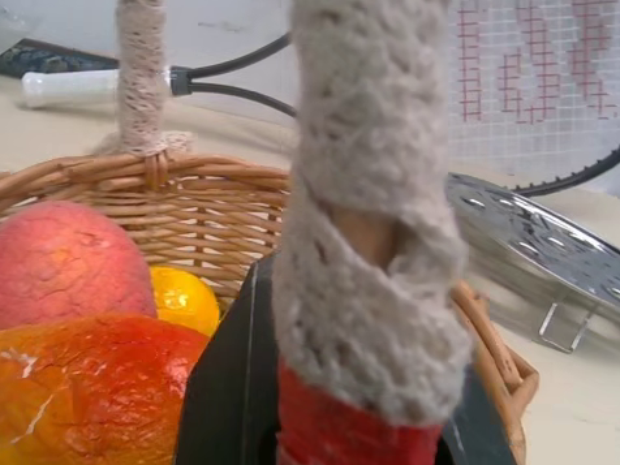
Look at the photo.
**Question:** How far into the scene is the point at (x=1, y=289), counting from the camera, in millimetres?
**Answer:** 147 millimetres.

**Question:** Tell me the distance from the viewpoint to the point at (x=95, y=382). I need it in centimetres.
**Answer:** 10.7 centimetres.

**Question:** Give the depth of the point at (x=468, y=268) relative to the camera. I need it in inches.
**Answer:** 16.0 inches.

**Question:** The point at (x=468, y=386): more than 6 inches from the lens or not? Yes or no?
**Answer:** No.

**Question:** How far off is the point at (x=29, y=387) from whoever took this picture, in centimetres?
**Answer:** 10.4 centimetres.

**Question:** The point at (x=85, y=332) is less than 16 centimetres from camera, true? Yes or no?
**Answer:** Yes.

